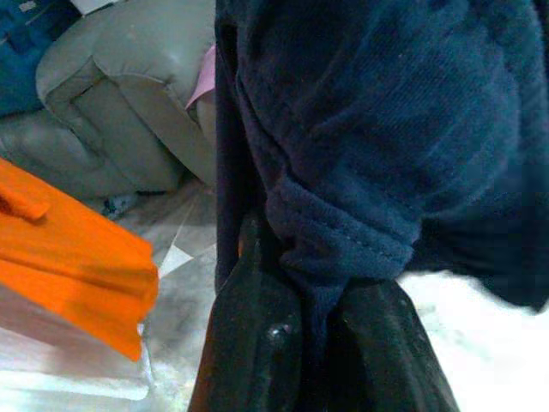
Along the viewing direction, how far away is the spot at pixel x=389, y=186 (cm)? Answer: 6.2
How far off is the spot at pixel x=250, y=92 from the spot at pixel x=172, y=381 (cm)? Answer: 87.8
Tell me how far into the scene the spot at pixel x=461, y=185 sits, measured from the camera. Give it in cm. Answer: 6.5
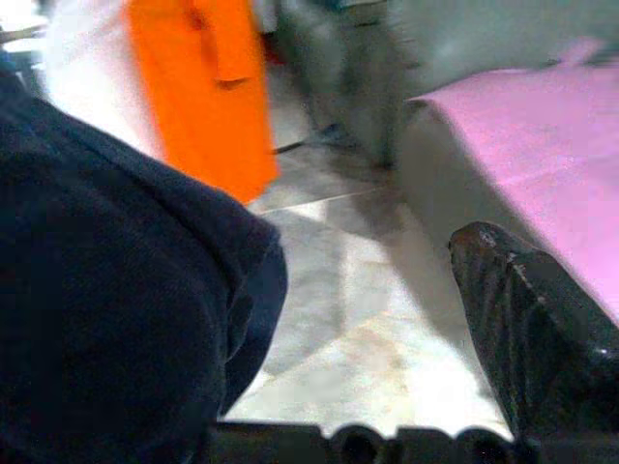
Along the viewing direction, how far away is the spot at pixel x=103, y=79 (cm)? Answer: 63.9
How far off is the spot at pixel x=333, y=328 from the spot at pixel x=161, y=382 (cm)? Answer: 83.7
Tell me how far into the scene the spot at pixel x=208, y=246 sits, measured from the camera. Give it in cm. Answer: 9.7
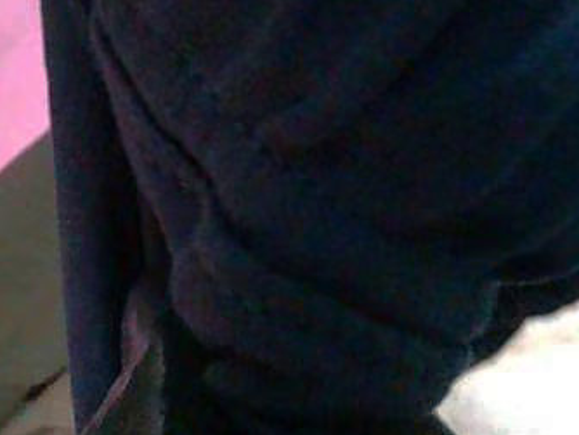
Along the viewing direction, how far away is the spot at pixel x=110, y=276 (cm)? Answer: 10.5
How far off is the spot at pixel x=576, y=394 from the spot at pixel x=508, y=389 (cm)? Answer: 6.5
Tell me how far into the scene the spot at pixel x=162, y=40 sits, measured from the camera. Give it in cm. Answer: 6.2
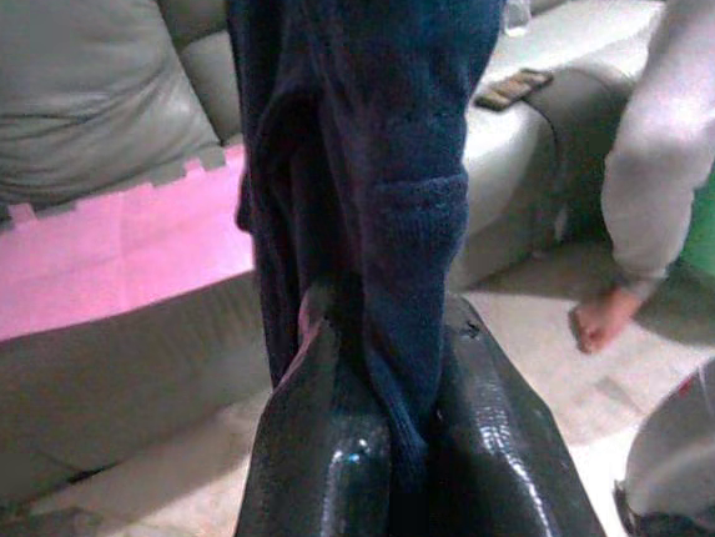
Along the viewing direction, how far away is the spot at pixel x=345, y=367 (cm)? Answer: 6.2
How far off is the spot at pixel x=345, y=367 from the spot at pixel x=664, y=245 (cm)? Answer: 104.6
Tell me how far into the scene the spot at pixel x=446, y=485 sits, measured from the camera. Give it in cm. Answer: 5.9
